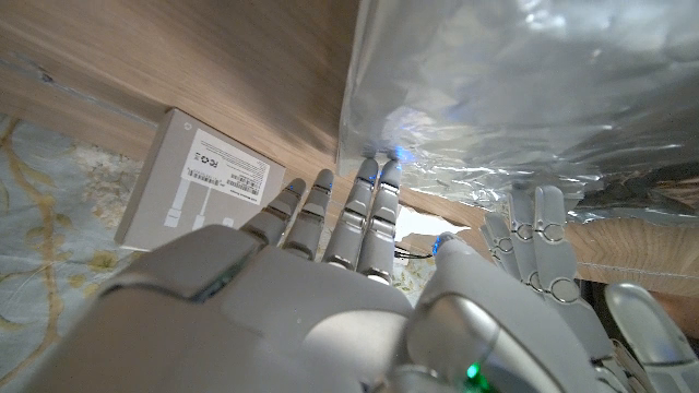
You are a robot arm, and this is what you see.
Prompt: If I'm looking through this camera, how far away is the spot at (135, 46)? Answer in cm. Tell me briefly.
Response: The distance between the lens and the spot at (135, 46) is 12.9 cm.

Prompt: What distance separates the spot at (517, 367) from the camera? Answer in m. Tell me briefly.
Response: From where the picture was taken, the spot at (517, 367) is about 0.048 m away.

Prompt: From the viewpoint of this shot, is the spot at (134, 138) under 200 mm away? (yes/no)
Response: no

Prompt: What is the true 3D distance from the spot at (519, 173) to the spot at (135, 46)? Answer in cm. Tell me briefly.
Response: The spot at (519, 173) and the spot at (135, 46) are 22.3 cm apart.

